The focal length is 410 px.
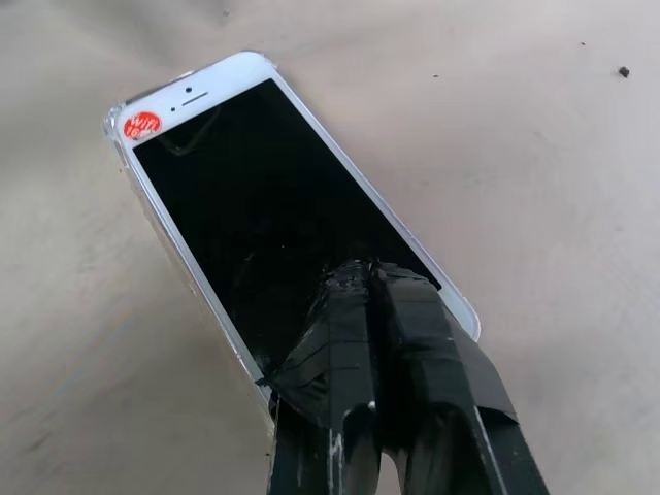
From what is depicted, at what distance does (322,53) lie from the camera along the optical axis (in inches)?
5.63

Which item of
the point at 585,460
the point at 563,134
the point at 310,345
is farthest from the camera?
the point at 563,134

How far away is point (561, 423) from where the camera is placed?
0.10m

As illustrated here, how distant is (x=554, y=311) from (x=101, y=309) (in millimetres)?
122

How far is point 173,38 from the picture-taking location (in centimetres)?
14.3

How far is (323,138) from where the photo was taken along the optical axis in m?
0.13

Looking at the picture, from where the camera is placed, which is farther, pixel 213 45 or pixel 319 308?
pixel 213 45

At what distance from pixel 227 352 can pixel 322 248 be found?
0.04 metres

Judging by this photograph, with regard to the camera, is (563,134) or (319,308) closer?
(319,308)

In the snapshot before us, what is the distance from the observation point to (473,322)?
10.7 centimetres

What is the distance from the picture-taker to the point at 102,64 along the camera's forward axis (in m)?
0.14

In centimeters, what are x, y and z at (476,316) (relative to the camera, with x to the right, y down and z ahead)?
(4.1, 1.8, 10.8)

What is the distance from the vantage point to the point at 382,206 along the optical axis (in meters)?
0.12

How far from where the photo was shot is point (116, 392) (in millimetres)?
100

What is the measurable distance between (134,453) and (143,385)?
1.5 cm

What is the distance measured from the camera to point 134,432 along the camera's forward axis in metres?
0.10

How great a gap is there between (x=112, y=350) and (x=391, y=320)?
7.6 centimetres

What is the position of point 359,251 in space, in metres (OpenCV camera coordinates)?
(0.010, 0.001, 0.113)

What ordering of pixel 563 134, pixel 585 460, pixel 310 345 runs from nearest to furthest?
pixel 310 345
pixel 585 460
pixel 563 134

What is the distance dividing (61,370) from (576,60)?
193mm

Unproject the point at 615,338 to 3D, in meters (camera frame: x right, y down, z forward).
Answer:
(0.078, 0.024, 0.107)

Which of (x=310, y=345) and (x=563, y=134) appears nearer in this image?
(x=310, y=345)

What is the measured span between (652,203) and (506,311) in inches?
2.45
